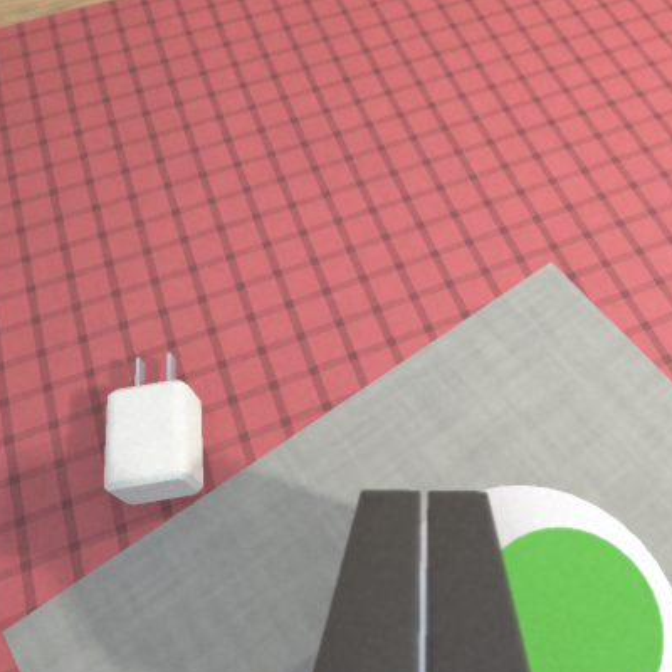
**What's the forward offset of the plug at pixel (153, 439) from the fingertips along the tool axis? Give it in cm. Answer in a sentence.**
To be level with the plug at pixel (153, 439), the gripper must still advance 14.9 cm.

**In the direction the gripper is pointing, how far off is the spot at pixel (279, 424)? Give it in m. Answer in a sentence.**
The approach depth from the fingertips to the spot at pixel (279, 424) is about 0.179 m.

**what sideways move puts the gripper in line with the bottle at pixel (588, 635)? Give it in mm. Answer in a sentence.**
For the fingers to line up with the bottle at pixel (588, 635), the hand should shift 26 mm to the right.

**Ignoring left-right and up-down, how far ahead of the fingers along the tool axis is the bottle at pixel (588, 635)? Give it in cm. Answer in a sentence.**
The approach depth from the fingertips to the bottle at pixel (588, 635) is about 0.9 cm.

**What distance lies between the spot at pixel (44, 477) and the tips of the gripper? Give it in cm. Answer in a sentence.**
From the end effector fingertips to the spot at pixel (44, 477) it is 24.3 cm.

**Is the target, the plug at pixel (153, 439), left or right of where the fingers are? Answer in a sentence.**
To grasp the plug at pixel (153, 439), the jaws have to slide left.

